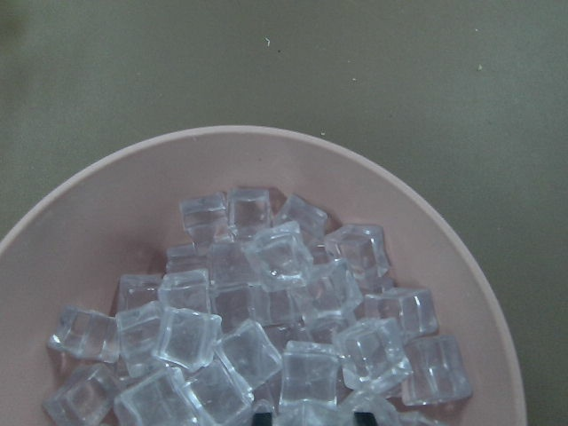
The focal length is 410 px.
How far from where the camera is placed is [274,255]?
186 millimetres

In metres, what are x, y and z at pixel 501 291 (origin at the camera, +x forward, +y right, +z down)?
(0.247, 0.130, 0.046)

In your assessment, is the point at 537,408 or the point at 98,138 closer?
the point at 537,408

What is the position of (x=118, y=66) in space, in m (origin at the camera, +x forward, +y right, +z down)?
(0.295, -0.119, -0.107)

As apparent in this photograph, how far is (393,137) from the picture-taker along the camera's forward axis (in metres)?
0.279

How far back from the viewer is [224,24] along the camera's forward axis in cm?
30.8

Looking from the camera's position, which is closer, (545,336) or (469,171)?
(545,336)

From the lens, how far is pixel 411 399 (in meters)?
0.164

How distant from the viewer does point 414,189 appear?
0.267 m

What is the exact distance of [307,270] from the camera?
0.603 ft

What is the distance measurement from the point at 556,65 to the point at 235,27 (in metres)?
0.237

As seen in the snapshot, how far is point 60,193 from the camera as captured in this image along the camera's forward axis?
0.525 ft

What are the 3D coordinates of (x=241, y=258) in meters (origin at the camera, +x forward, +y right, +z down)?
(0.193, -0.020, 0.020)

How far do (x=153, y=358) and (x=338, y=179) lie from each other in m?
0.110

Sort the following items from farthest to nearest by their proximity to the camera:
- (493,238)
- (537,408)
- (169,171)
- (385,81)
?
(385,81), (493,238), (537,408), (169,171)

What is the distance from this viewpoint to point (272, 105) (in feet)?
0.940

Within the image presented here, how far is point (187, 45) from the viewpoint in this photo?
0.302m

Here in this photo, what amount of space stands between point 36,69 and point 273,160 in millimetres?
219

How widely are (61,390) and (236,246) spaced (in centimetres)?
10.0

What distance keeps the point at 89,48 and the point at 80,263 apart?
0.625 ft

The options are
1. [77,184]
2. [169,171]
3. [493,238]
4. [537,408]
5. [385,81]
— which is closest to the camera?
[77,184]

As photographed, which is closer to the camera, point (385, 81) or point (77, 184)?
point (77, 184)
